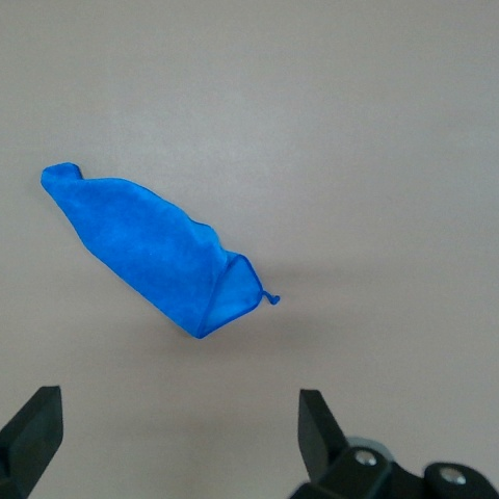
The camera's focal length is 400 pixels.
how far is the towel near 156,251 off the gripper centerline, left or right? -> Left: 2.3 inches
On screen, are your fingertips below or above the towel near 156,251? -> Below
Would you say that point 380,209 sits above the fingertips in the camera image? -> Yes
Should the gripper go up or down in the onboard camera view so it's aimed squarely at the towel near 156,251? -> Up
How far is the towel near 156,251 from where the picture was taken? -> About 21.8 inches
